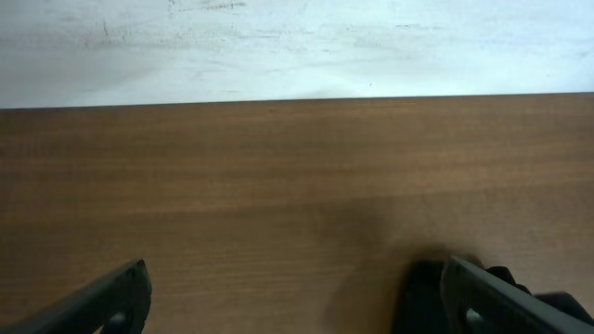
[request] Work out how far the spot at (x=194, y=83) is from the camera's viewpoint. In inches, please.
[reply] About 14.8 inches.
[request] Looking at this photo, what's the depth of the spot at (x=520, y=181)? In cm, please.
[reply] About 44.2 centimeters.
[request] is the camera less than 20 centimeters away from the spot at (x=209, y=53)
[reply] Nope.
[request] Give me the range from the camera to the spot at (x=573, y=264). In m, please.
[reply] About 0.413 meters.
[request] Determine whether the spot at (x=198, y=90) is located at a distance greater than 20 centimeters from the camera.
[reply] Yep.
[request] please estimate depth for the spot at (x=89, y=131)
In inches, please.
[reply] About 15.3 inches.
